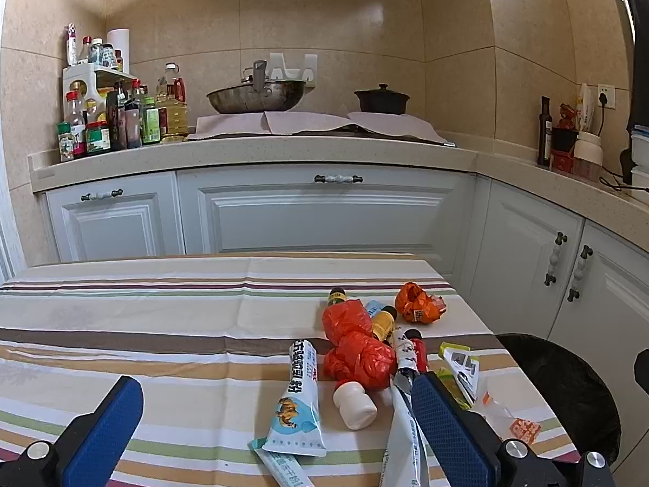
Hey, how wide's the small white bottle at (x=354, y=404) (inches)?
1.0in
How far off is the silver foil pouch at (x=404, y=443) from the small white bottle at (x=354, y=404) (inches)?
2.0in or so.
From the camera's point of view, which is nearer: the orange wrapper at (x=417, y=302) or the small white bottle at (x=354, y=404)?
The nearer one is the small white bottle.
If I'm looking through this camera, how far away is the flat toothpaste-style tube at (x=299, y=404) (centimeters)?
Approximately 22.8cm.
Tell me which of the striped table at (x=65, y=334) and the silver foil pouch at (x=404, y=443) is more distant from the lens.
The striped table is the more distant one.
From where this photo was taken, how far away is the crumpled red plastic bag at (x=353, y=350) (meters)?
0.263m.
